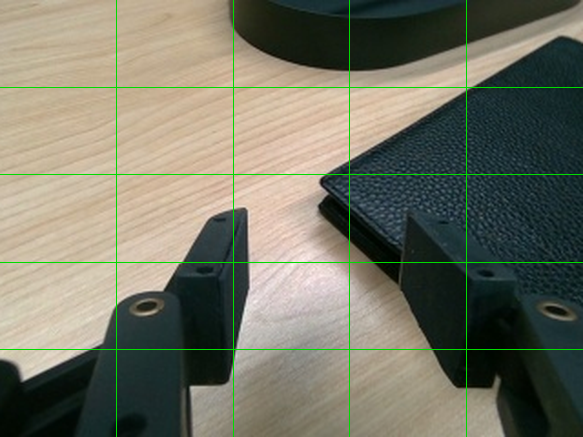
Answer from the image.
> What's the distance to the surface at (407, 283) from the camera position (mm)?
Estimated at 99 mm.
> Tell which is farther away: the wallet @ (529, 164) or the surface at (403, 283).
The wallet @ (529, 164) sits farther back.
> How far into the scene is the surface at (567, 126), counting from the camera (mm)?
181 mm from the camera.
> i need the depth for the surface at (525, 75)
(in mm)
Estimated at 207 mm.
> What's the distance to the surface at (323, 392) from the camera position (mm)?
Maybe 118 mm.
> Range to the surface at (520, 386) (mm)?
Depth: 65 mm.
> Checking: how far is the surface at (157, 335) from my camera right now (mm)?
About 61 mm.
